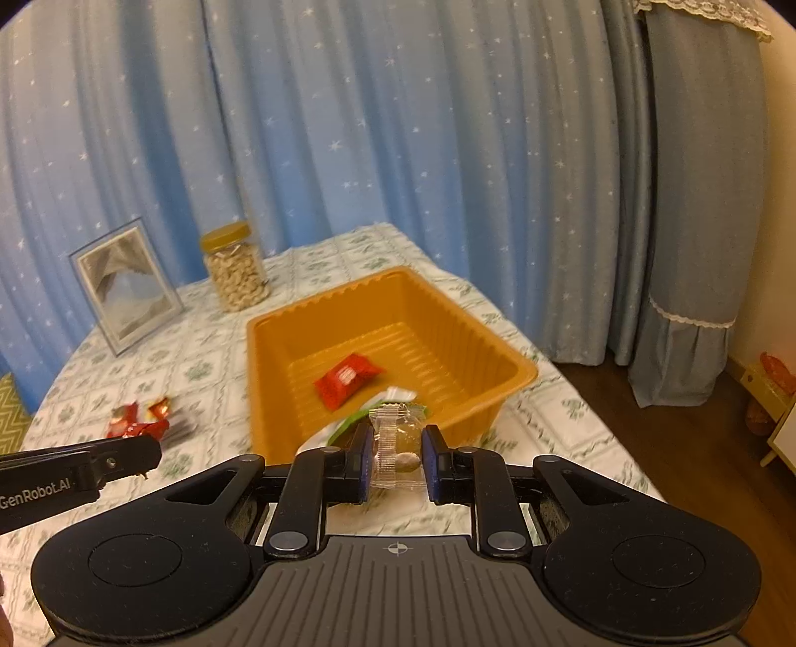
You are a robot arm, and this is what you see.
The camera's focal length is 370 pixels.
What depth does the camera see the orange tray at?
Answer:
26.7 centimeters.
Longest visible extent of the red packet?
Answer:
6.3 centimeters.
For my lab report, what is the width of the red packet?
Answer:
3.5 centimeters.
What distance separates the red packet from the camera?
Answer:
36.8 centimeters.
